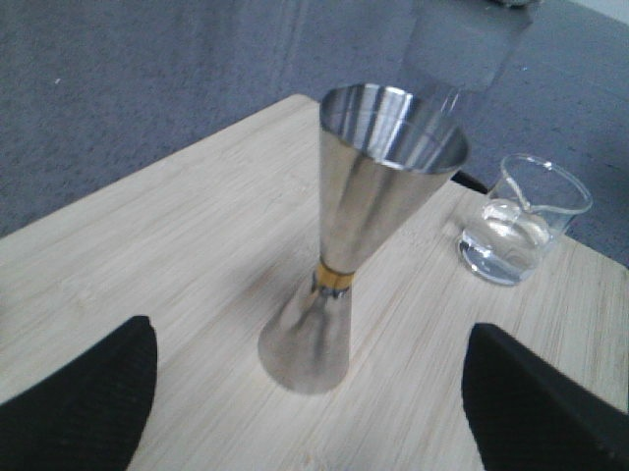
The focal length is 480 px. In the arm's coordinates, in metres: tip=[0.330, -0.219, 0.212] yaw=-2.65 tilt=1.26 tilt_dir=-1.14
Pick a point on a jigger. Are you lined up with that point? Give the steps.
Jigger: pixel (391, 149)
Where the gripper would land if lowered vertically: below the image
Error right in the image ~ 0.023 m
Error up in the image ~ 0.074 m
Image right, in the arm's axes = (cos(yaw), sin(yaw)) = (cos(-2.65), sin(-2.65)) = (-0.882, -0.472)
Image up, in the arm's axes = (-sin(yaw), cos(yaw)) = (0.472, -0.882)
Move = error right * image right + error up * image up = 0.023 * (-0.882, -0.472) + 0.074 * (0.472, -0.882) = (0.015, -0.076) m
Goal = tip + move = (0.330, -0.219) + (0.015, -0.076) = (0.345, -0.295) m
Distance to move = sqrt(0.015**2 + (-0.076)**2) = 0.077 m
Lined up (within 0.02 m)? 0.077 >= 0.02, so no
